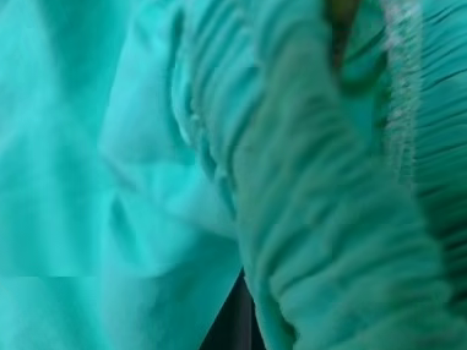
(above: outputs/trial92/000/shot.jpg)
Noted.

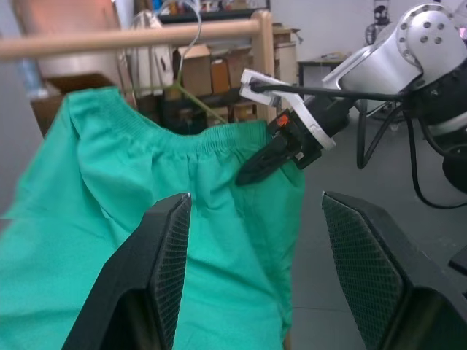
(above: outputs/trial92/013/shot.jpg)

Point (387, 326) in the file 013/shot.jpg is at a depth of 6.6cm.
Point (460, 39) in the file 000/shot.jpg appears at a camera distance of 9.9cm.
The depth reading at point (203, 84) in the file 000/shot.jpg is 6.9cm.
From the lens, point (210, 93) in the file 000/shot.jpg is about 6.8cm away.
